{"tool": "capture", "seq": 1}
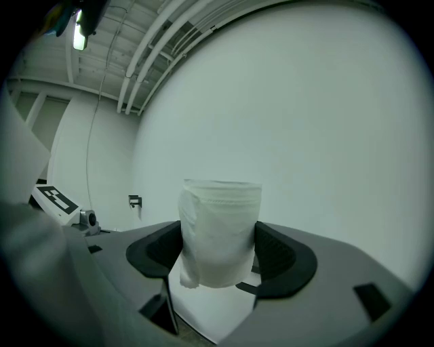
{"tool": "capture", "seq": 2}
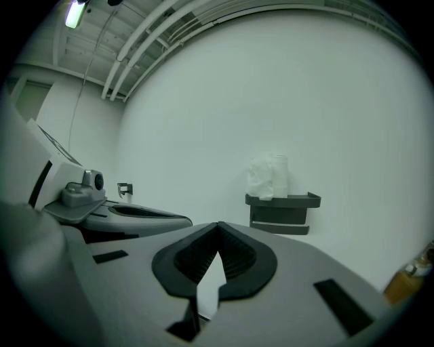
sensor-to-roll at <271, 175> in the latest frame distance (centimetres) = 20.3
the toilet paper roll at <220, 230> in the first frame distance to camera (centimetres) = 6.3
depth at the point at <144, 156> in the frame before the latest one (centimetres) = 87.5
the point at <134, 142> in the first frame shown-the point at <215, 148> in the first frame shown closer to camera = point at <215, 148> in the first frame shown
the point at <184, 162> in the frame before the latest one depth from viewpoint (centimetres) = 40.6
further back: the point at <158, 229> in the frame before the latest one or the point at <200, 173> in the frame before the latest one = point at <200, 173> in the frame before the latest one
